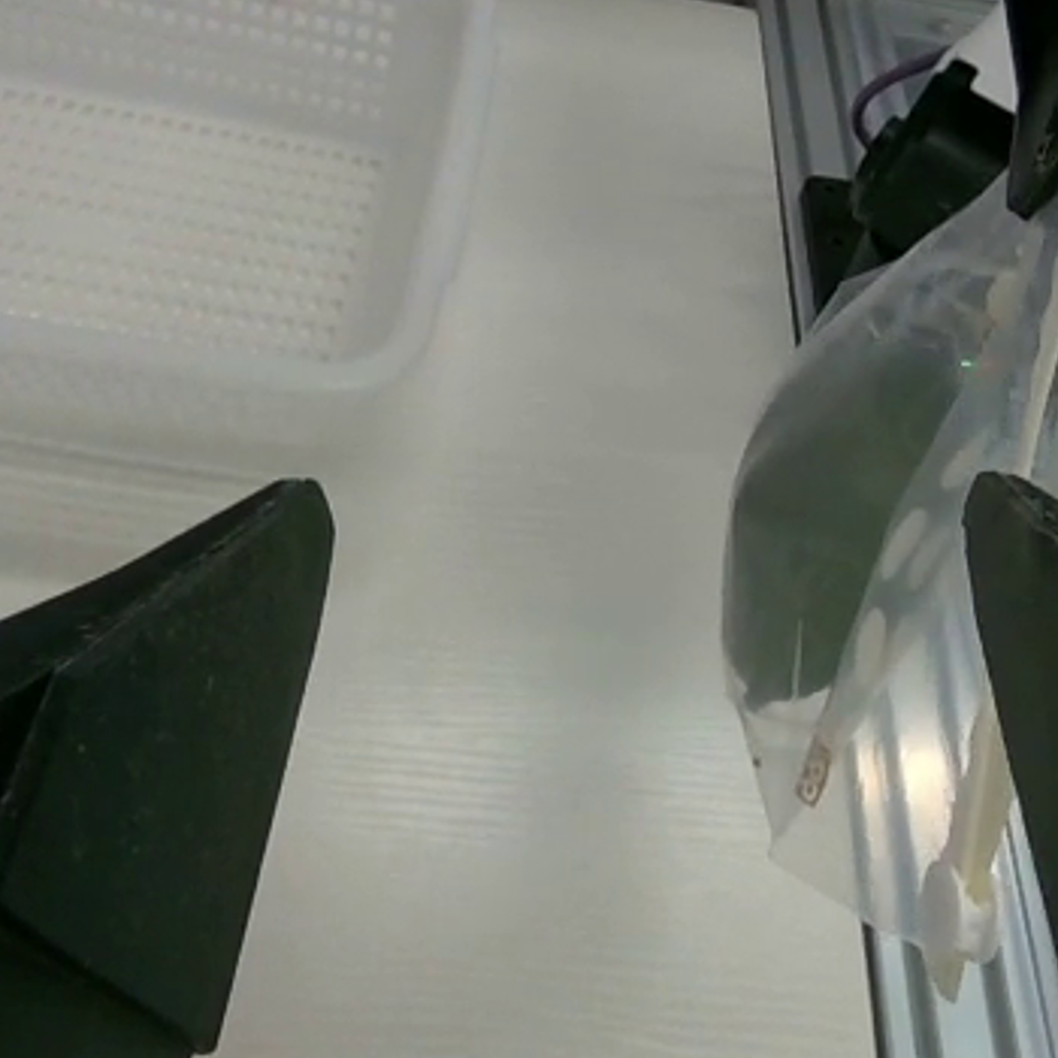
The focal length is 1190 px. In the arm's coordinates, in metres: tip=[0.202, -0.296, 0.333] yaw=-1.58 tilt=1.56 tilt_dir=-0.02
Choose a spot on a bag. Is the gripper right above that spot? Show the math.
Bag: at (971, 361)
Spot straight below the gripper: (479, 1003)
Gap right in the image ≈ 0.073 m
Gap up in the image ≈ 0.068 m
Image right, in the arm's axes = (cos(yaw), sin(yaw)) = (cos(-1.58), sin(-1.58)) = (-0.009, -1.000)
Image up, in the arm's axes = (-sin(yaw), cos(yaw)) = (1.000, -0.009)
Move = gap right · image right + gap up · image up = 0.073 · (-0.009, -1.000) + 0.068 · (1.000, -0.009) = (0.067, -0.074) m
New position = tip + move = (0.202, -0.296) + (0.067, -0.074) = (0.269, -0.370) m
Distance to move = √(0.067² + (-0.074)²) = 0.100 m
Lined up (within 0.02 m)? 0.100 ≥ 0.02, so no
